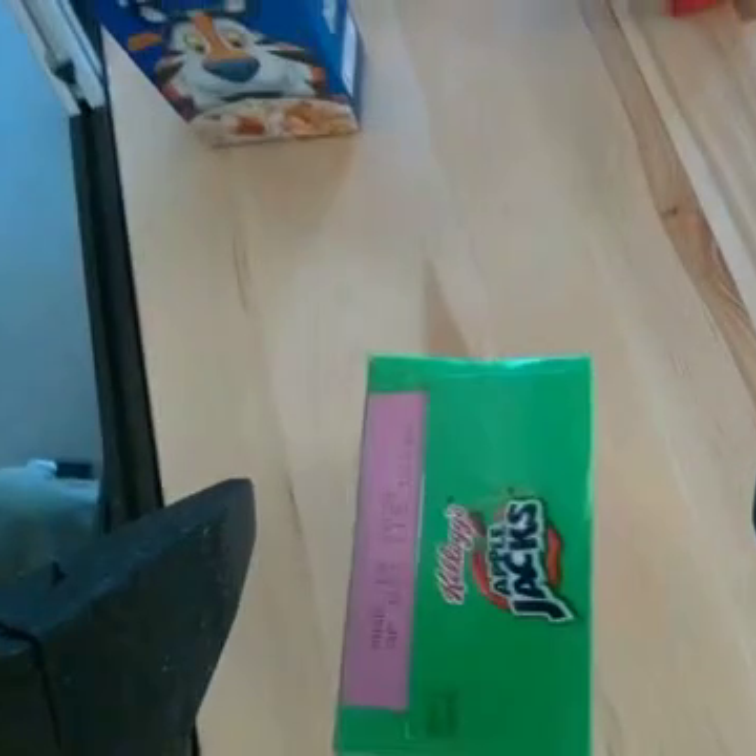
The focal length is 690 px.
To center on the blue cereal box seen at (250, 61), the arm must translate left.
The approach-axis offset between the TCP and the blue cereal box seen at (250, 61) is 0.181 m.
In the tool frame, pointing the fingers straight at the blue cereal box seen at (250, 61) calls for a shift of 0.082 m to the left and 0.078 m up.
